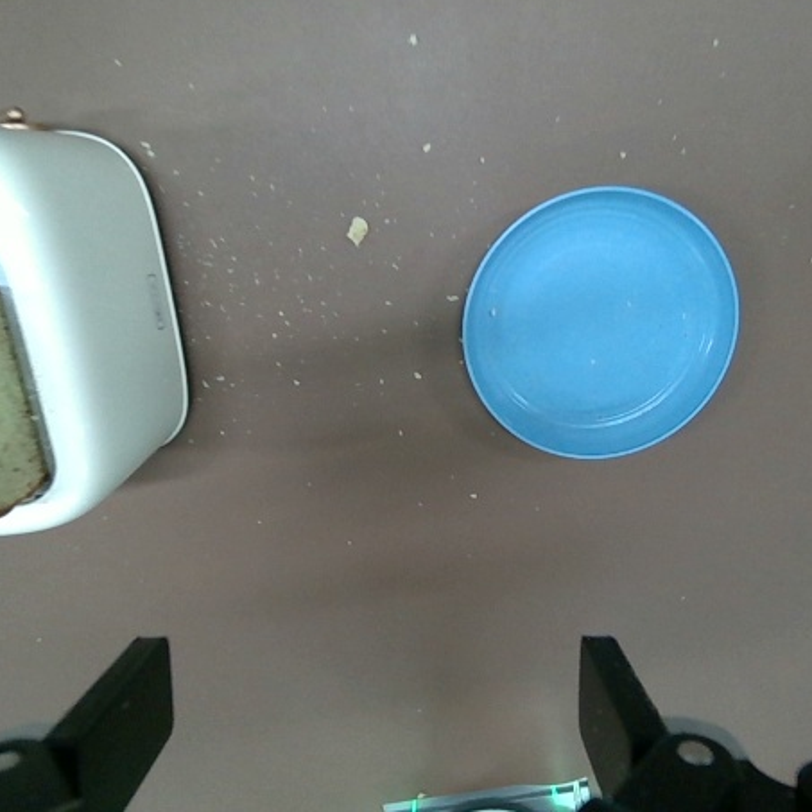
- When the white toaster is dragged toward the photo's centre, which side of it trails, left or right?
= left
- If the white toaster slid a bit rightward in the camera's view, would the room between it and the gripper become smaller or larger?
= smaller
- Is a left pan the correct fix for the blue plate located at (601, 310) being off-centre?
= no
